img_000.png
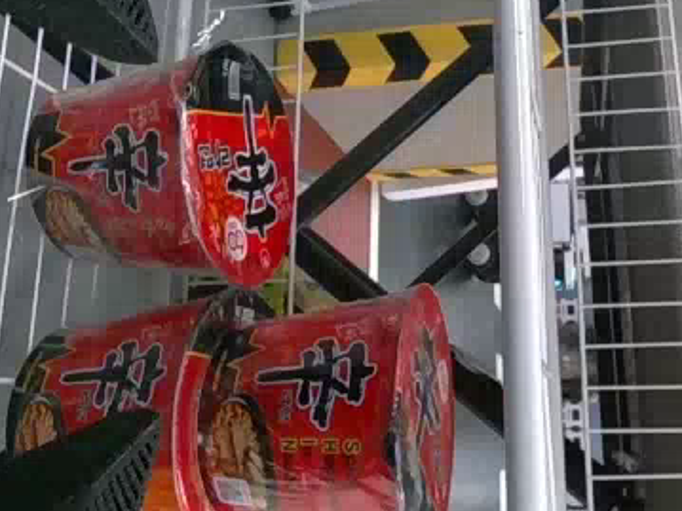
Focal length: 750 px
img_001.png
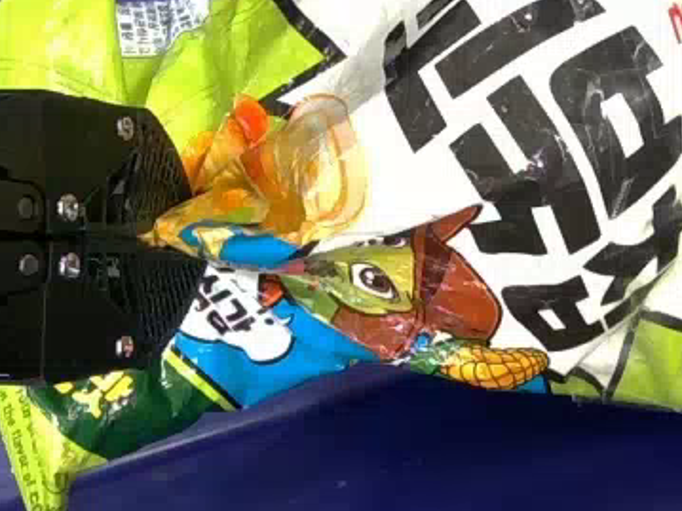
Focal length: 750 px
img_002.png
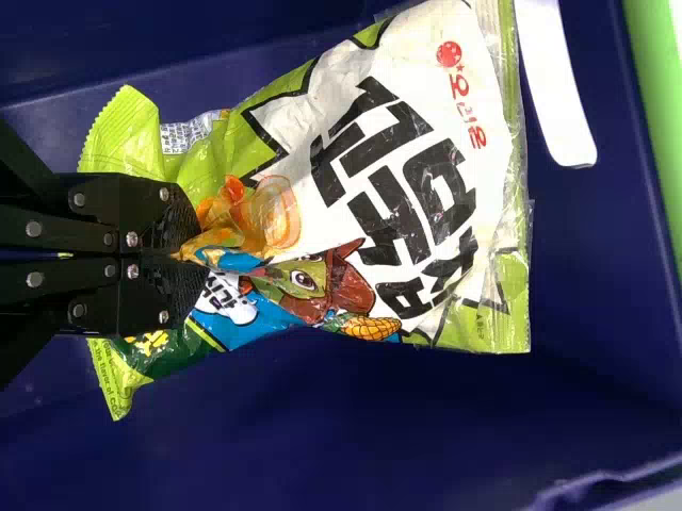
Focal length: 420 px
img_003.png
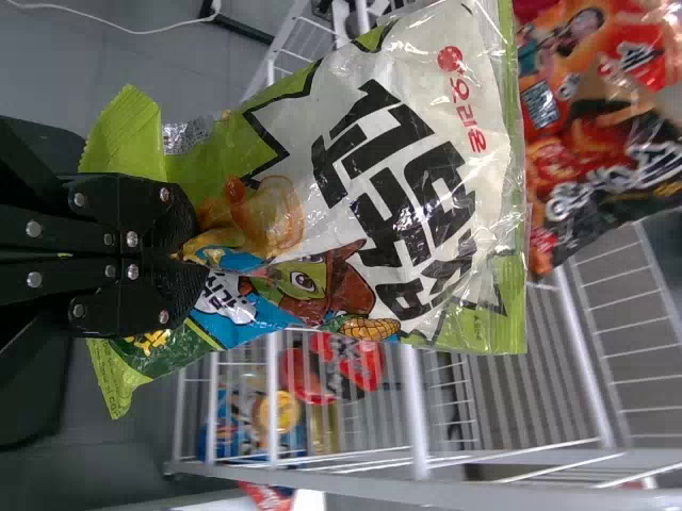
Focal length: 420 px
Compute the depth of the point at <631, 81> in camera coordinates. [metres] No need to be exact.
Estimated at 0.4 metres.
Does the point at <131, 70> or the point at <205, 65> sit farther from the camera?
Probably the point at <205, 65>.
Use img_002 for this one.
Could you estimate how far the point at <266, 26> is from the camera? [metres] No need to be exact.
0.2 metres from the camera.
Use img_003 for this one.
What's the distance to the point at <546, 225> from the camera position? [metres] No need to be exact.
Somewhere near 0.4 metres.
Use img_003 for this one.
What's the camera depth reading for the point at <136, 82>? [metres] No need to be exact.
It's 1.4 metres away.
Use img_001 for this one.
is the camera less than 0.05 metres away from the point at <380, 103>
no
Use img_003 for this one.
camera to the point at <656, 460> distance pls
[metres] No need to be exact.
Maybe 0.4 metres.
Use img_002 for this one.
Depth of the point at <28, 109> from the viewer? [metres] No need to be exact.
The depth is 0.2 metres.
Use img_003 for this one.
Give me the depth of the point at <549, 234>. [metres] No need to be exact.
The point at <549, 234> sits about 0.4 metres away.
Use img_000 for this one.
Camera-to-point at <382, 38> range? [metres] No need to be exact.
Around 1.7 metres.
